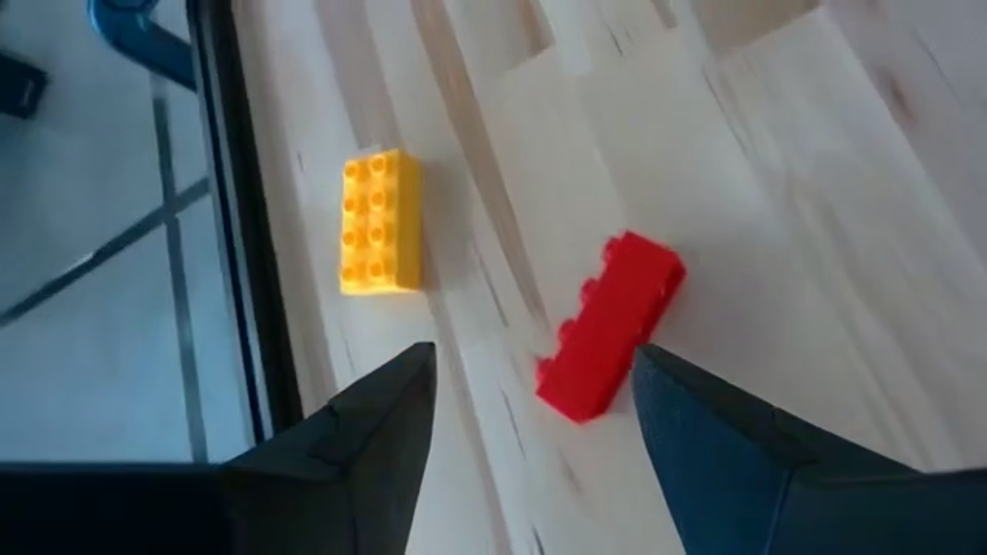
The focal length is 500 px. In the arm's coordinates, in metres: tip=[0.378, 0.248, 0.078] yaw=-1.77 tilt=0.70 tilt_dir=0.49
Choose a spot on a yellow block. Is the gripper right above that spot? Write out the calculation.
Yellow block: pixel (380, 221)
Where the gripper would land: (613, 369)
Gap right in the image ≈ -0.105 m
Gap up in the image ≈ 0.066 m
Image right, in the arm's axes = (cos(yaw), sin(yaw)) = (cos(-1.77), sin(-1.77)) = (-0.198, -0.980)
Image up, in the arm's axes = (-sin(yaw), cos(yaw)) = (0.980, -0.198)
Move = gap right × image right + gap up × image up = -0.105 × (-0.198, -0.980) + 0.066 × (0.980, -0.198) = (0.085, 0.090) m
New position = tip + move = (0.378, 0.248) + (0.085, 0.090) = (0.463, 0.338) m
Distance to move = √(0.085² + 0.090²) = 0.124 m
Lined up (within 0.02 m)? 0.124 ≥ 0.02, so no
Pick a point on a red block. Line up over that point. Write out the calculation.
Red block: pixel (611, 322)
Where the gripper would land: (613, 369)
Gap right in the image ≈ 0.000 m
Gap up in the image ≈ 0.015 m
Image right, in the arm's axes = (cos(yaw), sin(yaw)) = (cos(-1.77), sin(-1.77)) = (-0.198, -0.980)
Image up, in the arm's axes = (-sin(yaw), cos(yaw)) = (0.980, -0.198)
Move = gap right × image right + gap up × image up = 0.000 × (-0.198, -0.980) + 0.015 × (0.980, -0.198) = (0.015, -0.003) m
New position = tip + move = (0.378, 0.248) + (0.015, -0.003) = (0.393, 0.245) m
Distance to move = √(0.015² + (-0.003)²) = 0.015 m
Lined up before moving (within 0.02 m)? 0.015 < 0.02, so yes
